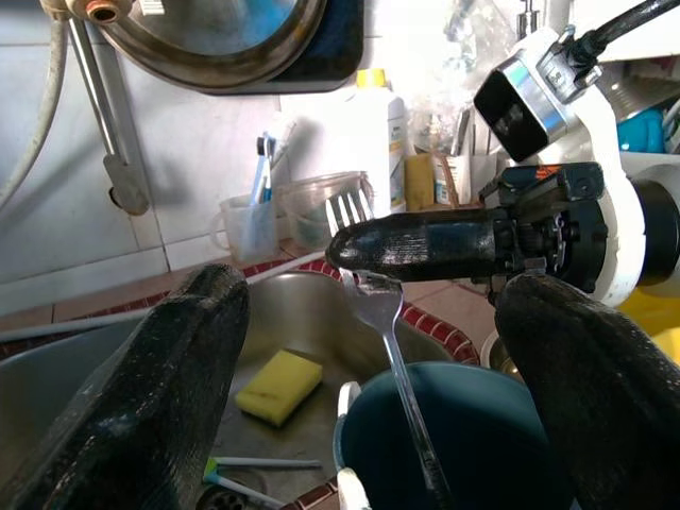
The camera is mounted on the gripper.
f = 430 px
> Does the width of the yellow sponge @ (289, 377) exceed 60 mm? Yes or no?
Yes.
> The yellow sponge @ (289, 377) doesn't move, so does the fork @ (376, 296) have to travel farther from the camera or closer to the camera to get to it?
farther
> To place the yellow sponge @ (289, 377) at the fork @ (376, 296), would a person move it down or up in the picture?
up
